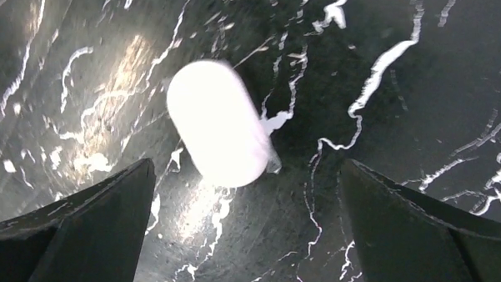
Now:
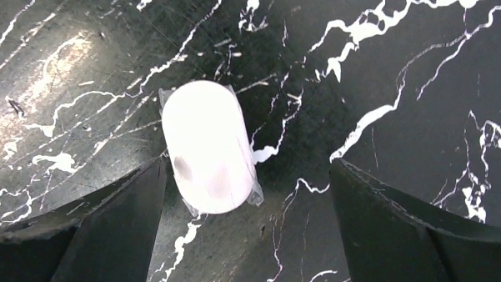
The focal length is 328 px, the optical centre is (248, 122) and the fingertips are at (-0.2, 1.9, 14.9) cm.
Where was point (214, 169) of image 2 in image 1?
[227, 147]
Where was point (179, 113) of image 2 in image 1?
[181, 100]
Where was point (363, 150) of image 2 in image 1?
[385, 96]
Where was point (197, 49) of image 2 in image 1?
[189, 32]
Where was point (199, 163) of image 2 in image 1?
[212, 144]
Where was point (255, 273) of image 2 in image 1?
[295, 237]
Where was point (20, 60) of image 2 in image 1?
[42, 82]
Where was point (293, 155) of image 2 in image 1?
[309, 116]
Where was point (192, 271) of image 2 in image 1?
[233, 243]
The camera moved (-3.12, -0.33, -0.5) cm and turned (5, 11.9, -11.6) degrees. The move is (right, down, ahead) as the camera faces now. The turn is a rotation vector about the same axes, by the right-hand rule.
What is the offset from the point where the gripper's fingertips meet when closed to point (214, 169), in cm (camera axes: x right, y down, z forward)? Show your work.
In image 1: (227, 147)
Lens distortion: small
With the camera's turn undone = (227, 147) rotated by (-5, -11.9, 11.6) degrees = (149, 165)
Parallax in x = 149 - 214 = -65 px
Pixels from centre = 149 - 248 = -99 px
Depth = (focal length * move right - pixels from centre * move ahead) / parallax = (328 * (-3.12) - (-99) * (-0.5)) / (-65) = (-1023.36 - 49.5) / (-65) = -1072.86 / (-65) = 16.5 cm
Right of the camera = (x - centre x) * depth / focal length = (214 - 248) * 16.5 / 328 = -1.7 cm
Down from the camera = (y - centre y) * depth / focal length = (169 - 122) * 16.5 / 328 = 2.4 cm
Offset = (right, down, depth) - fingertips = (-1.7, 2.4, 16.5) - (-0.2, 1.9, 14.9) = (-1.5, 0.5, 1.6) cm
Is that point where the fingertips would close? maybe
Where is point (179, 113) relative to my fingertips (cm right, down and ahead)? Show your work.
In image 1: (181, 100)
Lens distortion: small
With the camera's turn undone = (181, 100) rotated by (-5, -11.9, 11.6) degrees = (110, 107)
Parallax in x = 110 - 179 = -69 px
Pixels from centre = 110 - 248 = -138 px
Depth = (focal length * move right - pixels from centre * move ahead) / parallax = (328 * (-3.12) - (-138) * (-0.5)) / (-69) = (-1023.36 - 69) / (-69) = -1092.36 / (-69) = 15.8 cm
Right of the camera = (x - centre x) * depth / focal length = (179 - 248) * 15.8 / 328 = -3.3 cm
Down from the camera = (y - centre y) * depth / focal length = (113 - 122) * 15.8 / 328 = -0.4 cm
Offset = (right, down, depth) - fingertips = (-3.3, -0.4, 15.8) - (-0.2, 1.9, 14.9) = (-3.1, -2.3, 0.9) cm
Is that point where the fingertips would close? no
